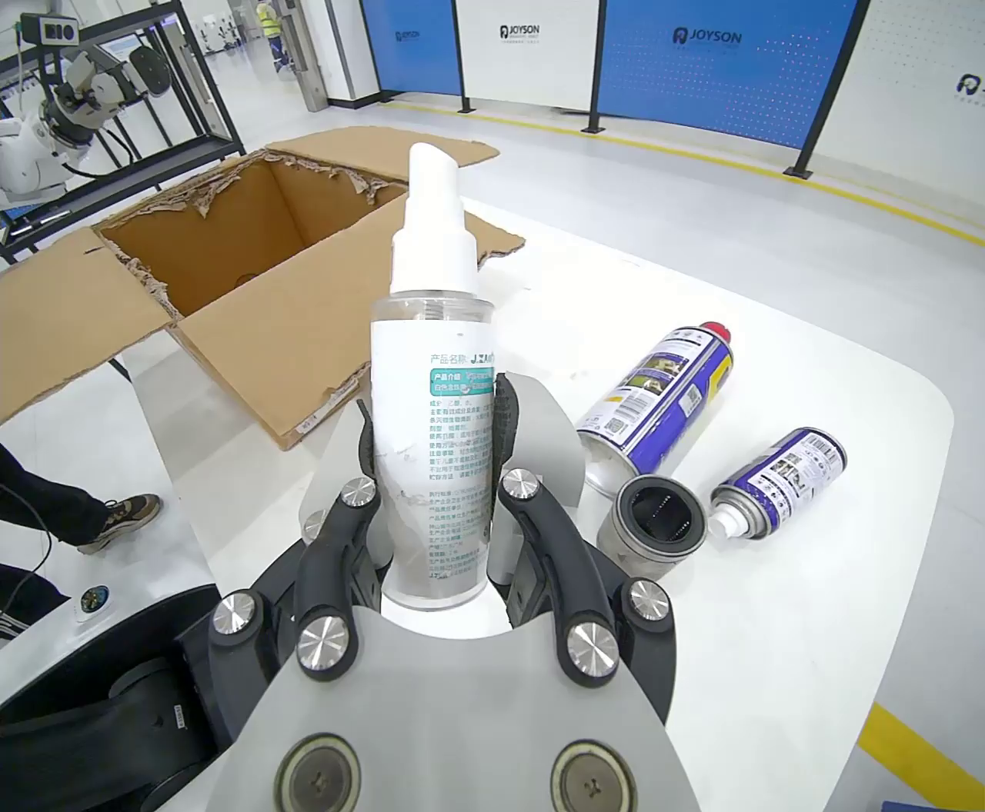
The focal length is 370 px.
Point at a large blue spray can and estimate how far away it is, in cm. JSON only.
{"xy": [662, 397], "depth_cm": 27.7}
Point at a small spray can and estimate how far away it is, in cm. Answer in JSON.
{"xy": [781, 480], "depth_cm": 24.6}
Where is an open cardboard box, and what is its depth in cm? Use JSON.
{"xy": [230, 254], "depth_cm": 50.3}
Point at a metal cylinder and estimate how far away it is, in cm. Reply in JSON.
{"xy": [662, 526], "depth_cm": 24.1}
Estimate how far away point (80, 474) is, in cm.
129.2
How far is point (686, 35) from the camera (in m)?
1.943
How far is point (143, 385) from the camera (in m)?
0.460
